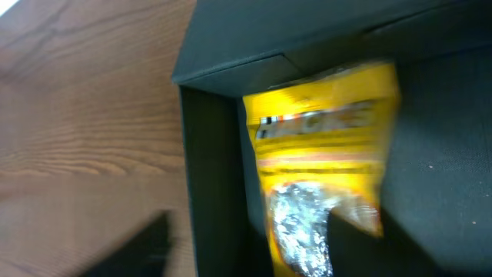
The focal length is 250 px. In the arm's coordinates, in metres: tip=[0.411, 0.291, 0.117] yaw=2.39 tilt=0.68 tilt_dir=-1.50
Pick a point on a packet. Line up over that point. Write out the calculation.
Packet: pixel (320, 120)
Going straight down, the gripper lands at: (310, 189)
Gap right in the image ≈ 0.004 m
Gap up in the image ≈ 0.049 m
Image right, in the arm's axes = (cos(yaw), sin(yaw)) = (cos(2.39), sin(2.39)) = (-0.731, 0.683)
Image up, in the arm's axes = (-sin(yaw), cos(yaw)) = (-0.683, -0.731)
Move = gap right · image right + gap up · image up = 0.004 · (-0.731, 0.683) + 0.049 · (-0.683, -0.731) = (-0.036, -0.033) m
New position = tip + move = (0.411, 0.291) + (-0.036, -0.033) = (0.375, 0.258) m
Length of the move = √((-0.036)² + (-0.033)²) = 0.049 m
Lined up before moving (within 0.02 m)? 0.049 ≥ 0.02, so no
